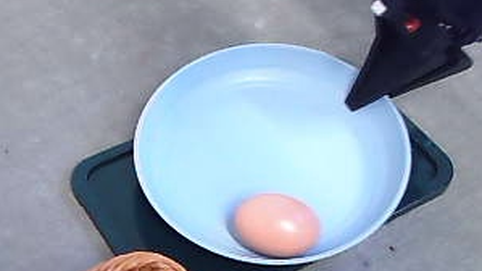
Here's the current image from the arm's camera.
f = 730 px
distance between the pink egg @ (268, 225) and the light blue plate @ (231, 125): 139mm
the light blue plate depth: 624mm
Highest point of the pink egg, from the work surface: 48mm
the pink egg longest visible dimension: 62mm
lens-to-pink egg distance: 518mm
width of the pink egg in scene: 44mm
